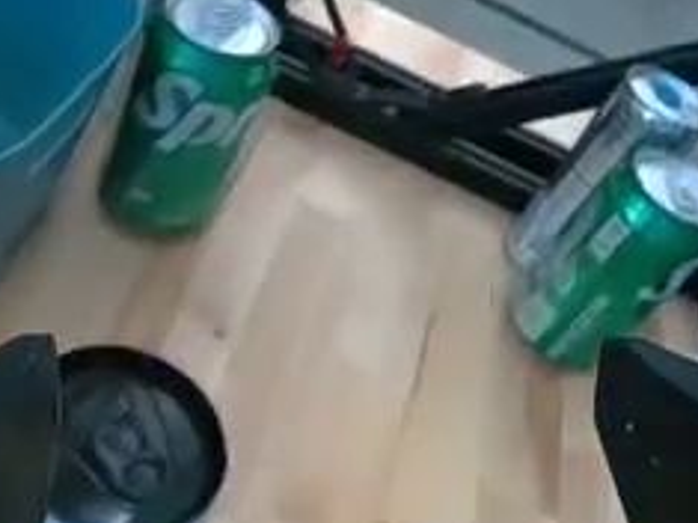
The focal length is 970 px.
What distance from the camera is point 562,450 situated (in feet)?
1.69

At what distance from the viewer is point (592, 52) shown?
287.1 centimetres

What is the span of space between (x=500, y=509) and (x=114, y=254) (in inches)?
8.80

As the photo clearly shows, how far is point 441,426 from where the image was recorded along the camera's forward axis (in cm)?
49.1

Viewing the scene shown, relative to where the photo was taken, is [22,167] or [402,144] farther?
[402,144]

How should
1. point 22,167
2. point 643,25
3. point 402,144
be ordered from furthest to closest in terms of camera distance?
point 643,25 > point 402,144 > point 22,167

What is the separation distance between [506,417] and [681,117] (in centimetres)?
18.5

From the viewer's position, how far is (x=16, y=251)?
0.45 m

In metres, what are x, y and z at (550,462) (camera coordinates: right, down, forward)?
(0.100, 0.101, 0.508)

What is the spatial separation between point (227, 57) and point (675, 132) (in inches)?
9.87

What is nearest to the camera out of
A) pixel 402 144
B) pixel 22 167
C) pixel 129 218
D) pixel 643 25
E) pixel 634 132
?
pixel 22 167

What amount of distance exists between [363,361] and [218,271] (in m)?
0.09

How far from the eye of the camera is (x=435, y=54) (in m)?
0.73

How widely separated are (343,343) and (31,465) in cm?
40.9

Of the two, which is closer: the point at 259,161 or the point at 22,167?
the point at 22,167

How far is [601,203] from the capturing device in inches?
19.93

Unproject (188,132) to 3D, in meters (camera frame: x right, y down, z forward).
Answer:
(-0.076, -0.060, 0.441)

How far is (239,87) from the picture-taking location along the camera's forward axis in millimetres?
429

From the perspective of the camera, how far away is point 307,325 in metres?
0.50

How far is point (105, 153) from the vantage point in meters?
0.48

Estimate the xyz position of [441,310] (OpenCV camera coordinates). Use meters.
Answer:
(0.049, 0.027, 0.550)

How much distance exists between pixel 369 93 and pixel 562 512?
0.28m

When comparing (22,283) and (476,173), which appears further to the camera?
(476,173)
